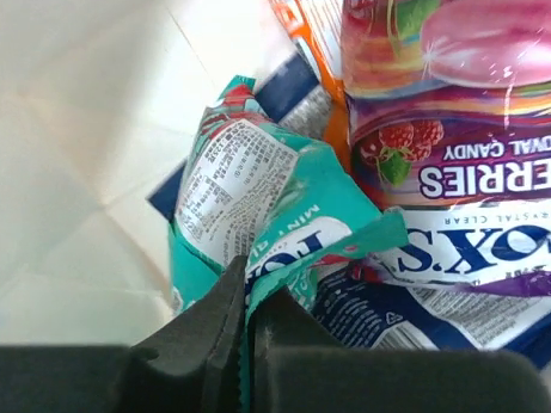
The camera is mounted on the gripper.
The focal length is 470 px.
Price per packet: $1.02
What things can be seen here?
Candy packets, dark gripper fingers, a pale surface

i need the depth for the surface at (402, 38)
(Unit: centimetres)
Judging by eye, the surface at (402, 38) is 16.7 cm from the camera.

How far into the scene is the teal packet at (253, 190), counting from the camera? (Unit: centimetres)
In this image, the depth of the teal packet at (253, 190) is roughly 15.1 cm.

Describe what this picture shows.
Dark gripper fingers are closed on a teal packet beside a purple candy packet and other colourful packaging, with a pale surface to the left.

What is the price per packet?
$1.02

